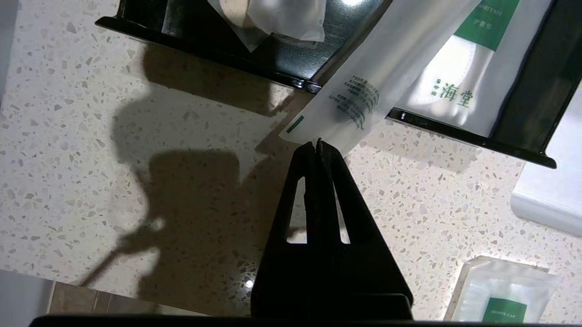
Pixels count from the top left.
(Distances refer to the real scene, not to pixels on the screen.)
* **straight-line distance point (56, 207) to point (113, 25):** 12.7 cm
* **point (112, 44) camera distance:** 16.1 cm
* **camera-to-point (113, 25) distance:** 11.3 cm
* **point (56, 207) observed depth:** 17.9 cm
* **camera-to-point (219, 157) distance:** 17.9 cm
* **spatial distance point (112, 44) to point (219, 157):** 8.4 cm
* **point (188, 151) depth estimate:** 17.7 cm
